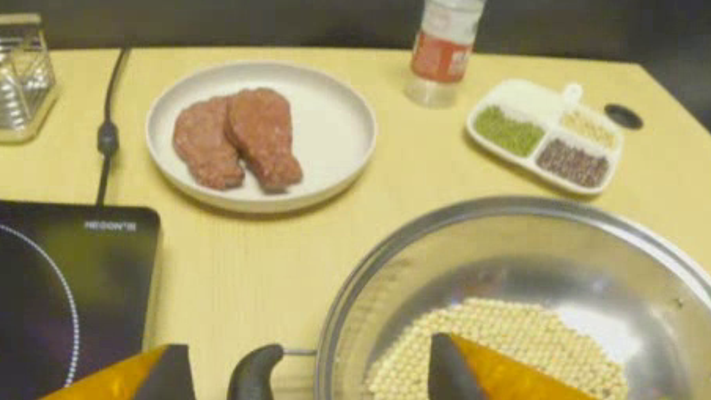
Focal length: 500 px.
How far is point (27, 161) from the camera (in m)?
0.414
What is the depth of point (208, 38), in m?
0.592
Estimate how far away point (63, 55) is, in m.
0.574
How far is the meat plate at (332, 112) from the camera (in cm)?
44.3
